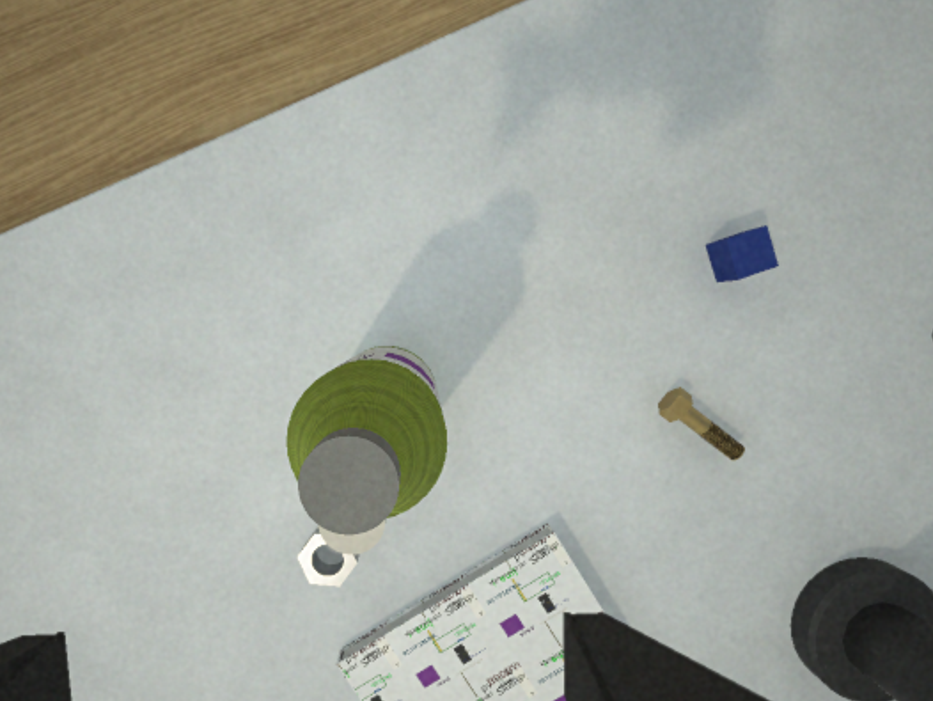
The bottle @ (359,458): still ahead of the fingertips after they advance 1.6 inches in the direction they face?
yes

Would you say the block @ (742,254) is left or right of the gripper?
right

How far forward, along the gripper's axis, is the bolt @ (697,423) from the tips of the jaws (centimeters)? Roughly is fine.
roughly 26 centimeters

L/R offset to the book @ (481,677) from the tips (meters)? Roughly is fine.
right by 0.05 meters

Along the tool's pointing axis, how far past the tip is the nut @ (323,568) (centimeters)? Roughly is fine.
roughly 27 centimeters

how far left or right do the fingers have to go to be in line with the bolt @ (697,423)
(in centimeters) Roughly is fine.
right by 19 centimeters

